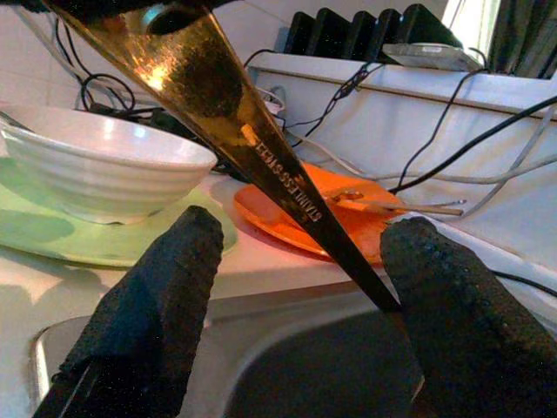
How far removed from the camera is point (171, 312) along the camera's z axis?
0.213 feet

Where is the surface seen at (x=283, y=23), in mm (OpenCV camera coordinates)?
(17, -450, 861)

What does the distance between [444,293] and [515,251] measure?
1.438 feet

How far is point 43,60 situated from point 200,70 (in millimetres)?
683

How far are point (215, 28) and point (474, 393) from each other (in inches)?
3.41

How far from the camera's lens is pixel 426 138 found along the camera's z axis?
1.658 feet

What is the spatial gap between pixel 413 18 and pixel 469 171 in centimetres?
30.4

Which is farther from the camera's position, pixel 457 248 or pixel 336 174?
pixel 336 174

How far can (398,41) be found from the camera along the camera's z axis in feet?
1.977

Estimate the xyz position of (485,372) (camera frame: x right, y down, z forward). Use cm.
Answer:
(3.7, 3.0, 6.2)

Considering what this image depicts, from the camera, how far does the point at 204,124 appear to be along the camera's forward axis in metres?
0.076

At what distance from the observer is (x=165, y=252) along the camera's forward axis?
75 millimetres

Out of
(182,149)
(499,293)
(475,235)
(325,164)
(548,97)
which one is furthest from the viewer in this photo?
(325,164)

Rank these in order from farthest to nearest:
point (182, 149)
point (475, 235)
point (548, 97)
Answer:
point (475, 235)
point (548, 97)
point (182, 149)

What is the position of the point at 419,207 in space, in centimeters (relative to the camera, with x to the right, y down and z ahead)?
(13.0, 0.2, 31.6)

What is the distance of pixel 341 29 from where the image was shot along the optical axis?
748mm

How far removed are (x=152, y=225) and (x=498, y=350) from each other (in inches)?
10.40

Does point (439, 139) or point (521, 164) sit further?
point (439, 139)

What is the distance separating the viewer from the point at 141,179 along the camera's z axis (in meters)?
0.228

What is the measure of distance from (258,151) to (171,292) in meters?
0.036

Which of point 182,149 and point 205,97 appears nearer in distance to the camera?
point 205,97

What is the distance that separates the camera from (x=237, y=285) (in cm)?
25.4

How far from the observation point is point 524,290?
401 millimetres
